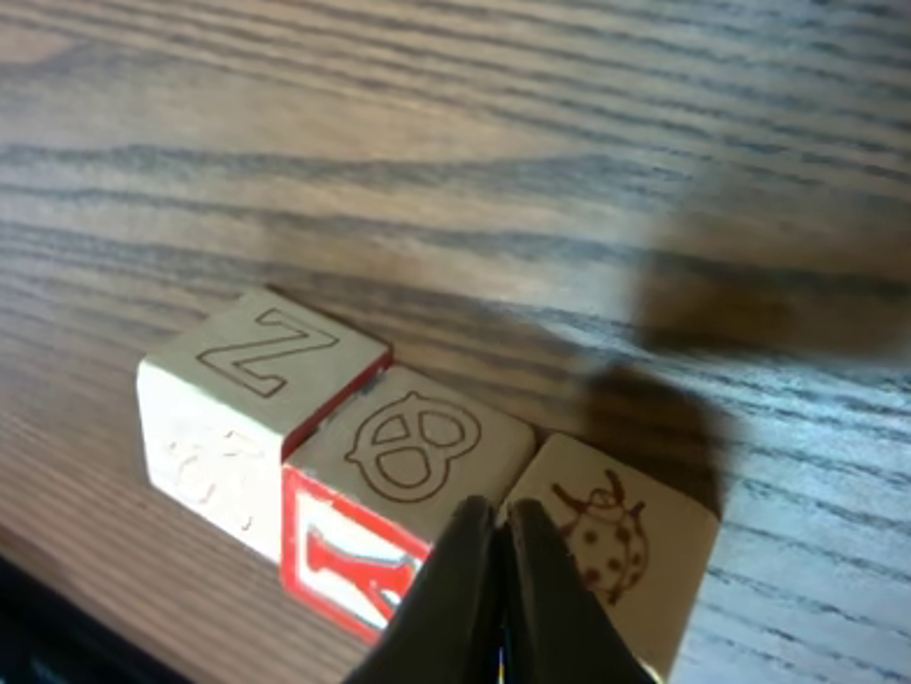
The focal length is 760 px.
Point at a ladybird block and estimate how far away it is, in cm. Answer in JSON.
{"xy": [635, 529], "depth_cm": 11.0}
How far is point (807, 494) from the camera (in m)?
0.107
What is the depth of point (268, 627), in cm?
20.1
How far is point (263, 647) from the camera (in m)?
0.207
